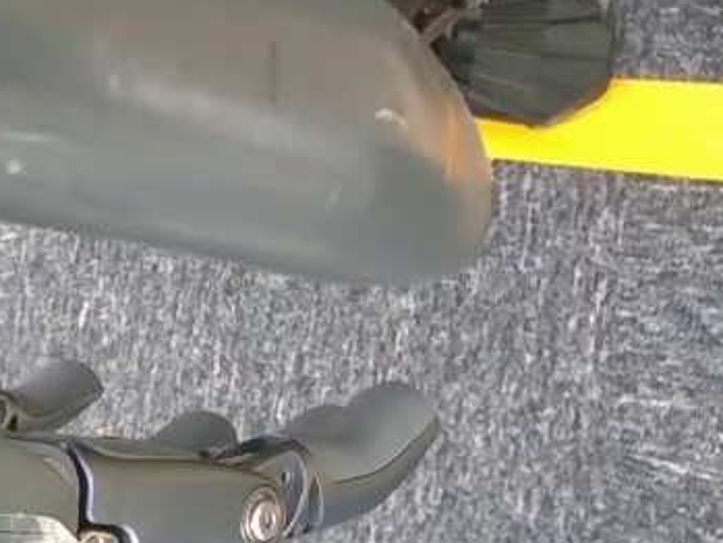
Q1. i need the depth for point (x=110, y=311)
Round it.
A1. 78cm

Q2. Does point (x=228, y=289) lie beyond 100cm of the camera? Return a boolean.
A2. false

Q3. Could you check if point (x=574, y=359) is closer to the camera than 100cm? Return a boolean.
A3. true

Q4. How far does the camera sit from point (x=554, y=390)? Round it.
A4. 65cm

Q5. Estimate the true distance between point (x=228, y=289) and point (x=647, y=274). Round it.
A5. 31cm

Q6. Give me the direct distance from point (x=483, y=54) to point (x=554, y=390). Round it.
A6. 24cm

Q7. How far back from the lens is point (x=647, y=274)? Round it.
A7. 64cm

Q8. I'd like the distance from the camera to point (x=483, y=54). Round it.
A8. 66cm

